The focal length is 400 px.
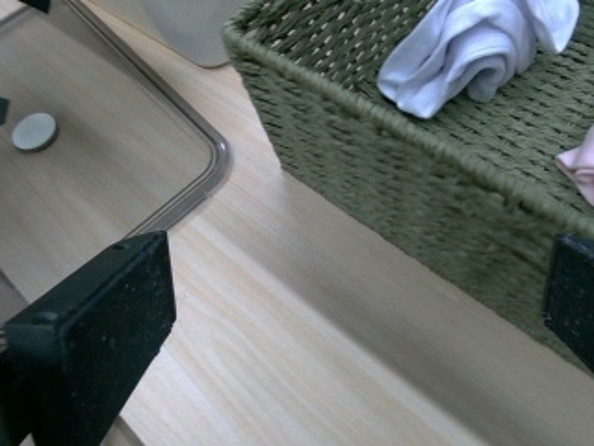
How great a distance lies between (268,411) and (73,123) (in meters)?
0.27

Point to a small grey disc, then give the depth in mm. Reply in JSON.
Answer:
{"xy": [36, 132], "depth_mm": 331}

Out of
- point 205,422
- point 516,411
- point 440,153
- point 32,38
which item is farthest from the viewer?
point 32,38

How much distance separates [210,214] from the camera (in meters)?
0.28

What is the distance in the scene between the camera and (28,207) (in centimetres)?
30.7

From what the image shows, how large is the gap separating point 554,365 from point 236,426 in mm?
176

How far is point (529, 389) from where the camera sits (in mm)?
205

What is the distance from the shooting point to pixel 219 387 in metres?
0.23

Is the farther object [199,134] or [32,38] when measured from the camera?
[32,38]

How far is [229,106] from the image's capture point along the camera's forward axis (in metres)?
0.32

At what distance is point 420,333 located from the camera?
226mm

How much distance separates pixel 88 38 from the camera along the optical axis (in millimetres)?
379

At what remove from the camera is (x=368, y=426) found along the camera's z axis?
8.33 inches

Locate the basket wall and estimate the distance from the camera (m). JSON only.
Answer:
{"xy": [413, 175], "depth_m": 0.164}

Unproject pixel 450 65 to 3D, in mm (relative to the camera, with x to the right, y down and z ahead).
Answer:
(94, -97, 242)

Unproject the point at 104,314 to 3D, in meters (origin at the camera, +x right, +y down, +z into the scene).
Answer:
(-0.032, 0.015, 0.069)

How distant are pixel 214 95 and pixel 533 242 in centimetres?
26.0

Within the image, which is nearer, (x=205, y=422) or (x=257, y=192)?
(x=205, y=422)

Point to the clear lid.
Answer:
[116, 158]

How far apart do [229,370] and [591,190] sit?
236mm
